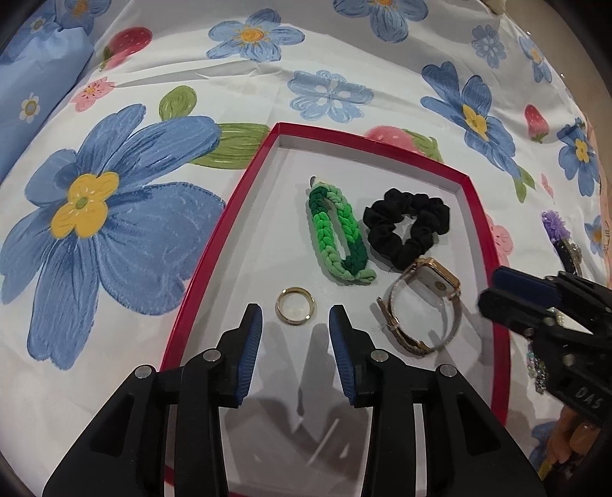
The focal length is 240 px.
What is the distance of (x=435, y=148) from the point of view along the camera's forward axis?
0.749 feet

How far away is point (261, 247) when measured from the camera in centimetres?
15.9

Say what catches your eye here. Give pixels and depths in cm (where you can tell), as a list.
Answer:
- gold ring (295, 311)
- green braided band (339, 233)
- gold watch (425, 301): 15.1 cm
- purple hair clip (554, 229)
- red-edged box (244, 199): 16.8 cm
- floral bedsheet (114, 229): 14.2 cm

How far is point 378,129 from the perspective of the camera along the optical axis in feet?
0.782

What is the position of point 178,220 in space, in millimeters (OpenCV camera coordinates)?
(-82, -22, 151)

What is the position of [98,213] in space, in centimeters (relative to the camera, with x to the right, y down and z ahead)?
(-16.4, -3.2, 14.5)

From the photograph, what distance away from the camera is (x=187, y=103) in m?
0.214

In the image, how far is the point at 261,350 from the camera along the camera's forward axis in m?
0.127

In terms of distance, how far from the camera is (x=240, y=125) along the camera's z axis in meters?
0.210

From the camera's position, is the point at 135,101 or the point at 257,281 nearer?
the point at 257,281

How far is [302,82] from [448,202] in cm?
23.1

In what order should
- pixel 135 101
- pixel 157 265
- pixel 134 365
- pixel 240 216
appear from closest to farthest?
pixel 134 365 → pixel 157 265 → pixel 240 216 → pixel 135 101

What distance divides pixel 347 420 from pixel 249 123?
26.5 cm

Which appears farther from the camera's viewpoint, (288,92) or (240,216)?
(288,92)

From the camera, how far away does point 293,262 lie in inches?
6.19

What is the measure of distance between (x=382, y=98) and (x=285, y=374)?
335mm

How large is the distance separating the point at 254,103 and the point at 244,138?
72 millimetres

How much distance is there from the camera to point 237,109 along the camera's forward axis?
0.221 m
